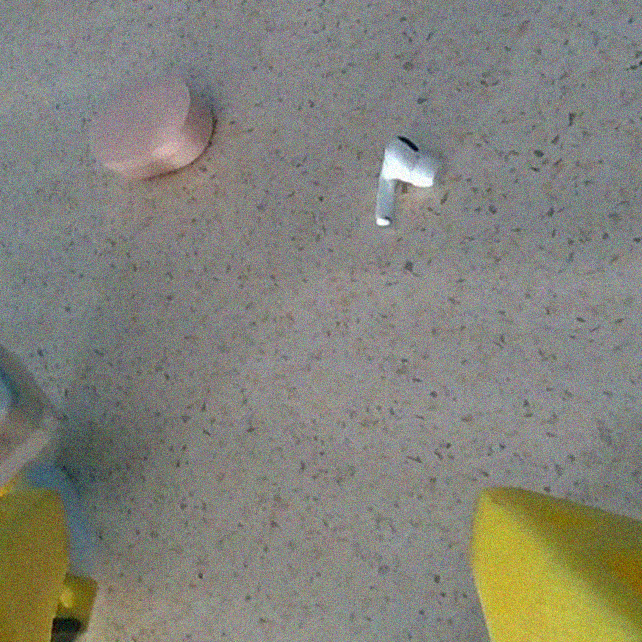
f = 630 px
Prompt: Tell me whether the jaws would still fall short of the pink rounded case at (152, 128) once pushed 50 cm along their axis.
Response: no

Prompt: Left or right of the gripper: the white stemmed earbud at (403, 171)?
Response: right

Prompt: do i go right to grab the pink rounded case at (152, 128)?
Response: no

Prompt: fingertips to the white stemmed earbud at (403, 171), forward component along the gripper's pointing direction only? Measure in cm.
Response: 15.6 cm

